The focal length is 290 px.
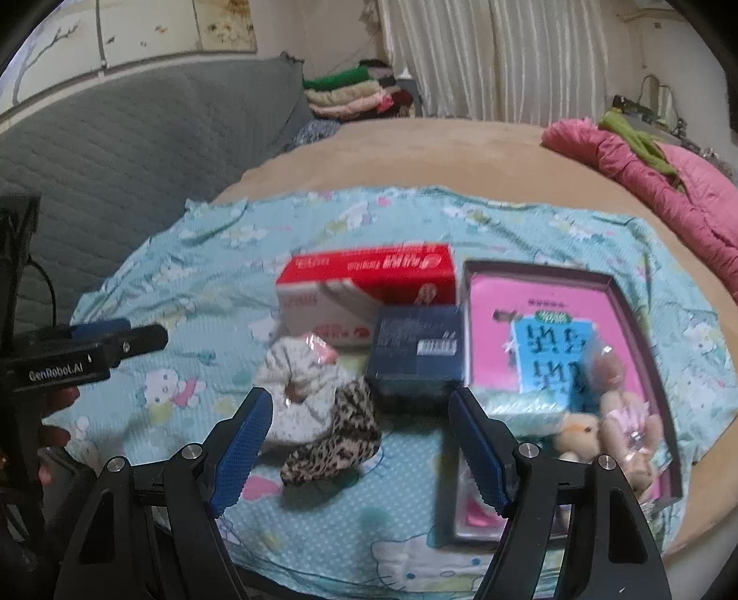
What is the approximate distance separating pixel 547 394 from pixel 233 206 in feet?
2.415

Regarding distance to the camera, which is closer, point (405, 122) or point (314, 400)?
point (314, 400)

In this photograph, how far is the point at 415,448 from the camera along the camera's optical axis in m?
0.219

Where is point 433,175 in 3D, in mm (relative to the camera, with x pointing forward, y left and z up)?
(664, -159, 308)

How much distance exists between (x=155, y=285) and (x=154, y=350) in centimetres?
40.6

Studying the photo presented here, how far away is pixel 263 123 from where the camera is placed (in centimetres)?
110.1

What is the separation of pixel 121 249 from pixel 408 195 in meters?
0.701

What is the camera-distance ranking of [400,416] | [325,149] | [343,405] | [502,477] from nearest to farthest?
1. [502,477]
2. [343,405]
3. [400,416]
4. [325,149]

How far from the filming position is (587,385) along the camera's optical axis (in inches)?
7.99

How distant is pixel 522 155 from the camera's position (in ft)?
2.626

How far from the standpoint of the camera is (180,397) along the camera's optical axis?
0.886 ft

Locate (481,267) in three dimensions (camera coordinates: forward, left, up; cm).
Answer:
(34.0, -13.9, 4.1)

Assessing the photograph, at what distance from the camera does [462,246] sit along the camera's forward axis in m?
0.427

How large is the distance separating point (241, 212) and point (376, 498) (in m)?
0.651

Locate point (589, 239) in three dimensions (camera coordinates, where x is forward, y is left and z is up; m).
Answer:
(0.404, -0.394, 0.113)

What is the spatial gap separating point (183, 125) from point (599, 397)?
1.159m

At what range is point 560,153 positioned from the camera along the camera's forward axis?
0.822 meters

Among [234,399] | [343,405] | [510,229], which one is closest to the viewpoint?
[343,405]

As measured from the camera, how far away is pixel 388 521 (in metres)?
0.169

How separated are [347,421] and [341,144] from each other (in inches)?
45.55

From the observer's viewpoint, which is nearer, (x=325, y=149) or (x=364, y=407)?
(x=364, y=407)

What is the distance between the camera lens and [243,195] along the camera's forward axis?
29.33 inches

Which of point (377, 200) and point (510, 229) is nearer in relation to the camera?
point (510, 229)
